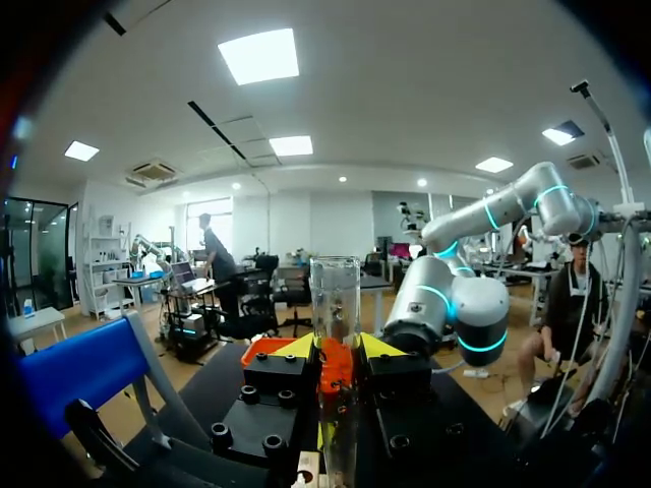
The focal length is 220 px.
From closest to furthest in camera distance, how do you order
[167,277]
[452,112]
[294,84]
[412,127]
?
[294,84] < [452,112] < [167,277] < [412,127]

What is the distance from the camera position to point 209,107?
160.8 centimetres

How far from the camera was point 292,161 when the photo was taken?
3.558m

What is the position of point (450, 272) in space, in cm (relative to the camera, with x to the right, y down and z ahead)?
(21.6, 3.5, 37.2)

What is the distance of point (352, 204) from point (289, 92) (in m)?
3.601

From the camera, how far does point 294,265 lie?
13.266 feet

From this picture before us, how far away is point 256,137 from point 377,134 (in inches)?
66.76

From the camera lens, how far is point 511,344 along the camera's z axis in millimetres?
1659

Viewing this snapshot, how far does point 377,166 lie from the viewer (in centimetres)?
374.0

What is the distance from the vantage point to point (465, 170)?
3.681 meters

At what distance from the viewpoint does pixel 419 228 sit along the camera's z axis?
7.535 ft

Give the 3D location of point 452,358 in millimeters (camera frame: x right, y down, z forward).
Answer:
(1124, 1009, 1711)

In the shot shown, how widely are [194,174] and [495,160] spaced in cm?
568.2

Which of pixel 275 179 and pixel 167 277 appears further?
pixel 275 179

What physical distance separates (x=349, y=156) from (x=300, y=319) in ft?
9.076

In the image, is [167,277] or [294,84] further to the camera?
[167,277]

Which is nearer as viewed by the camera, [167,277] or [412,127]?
[167,277]

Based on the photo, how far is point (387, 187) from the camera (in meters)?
5.053

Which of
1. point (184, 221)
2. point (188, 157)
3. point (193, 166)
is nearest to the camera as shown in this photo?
point (188, 157)

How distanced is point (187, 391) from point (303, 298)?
2.198 metres

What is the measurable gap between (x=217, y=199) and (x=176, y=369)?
15.430 feet

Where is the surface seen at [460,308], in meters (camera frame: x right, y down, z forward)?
(0.202, 0.088, 0.305)

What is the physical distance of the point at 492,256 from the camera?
12.334 feet
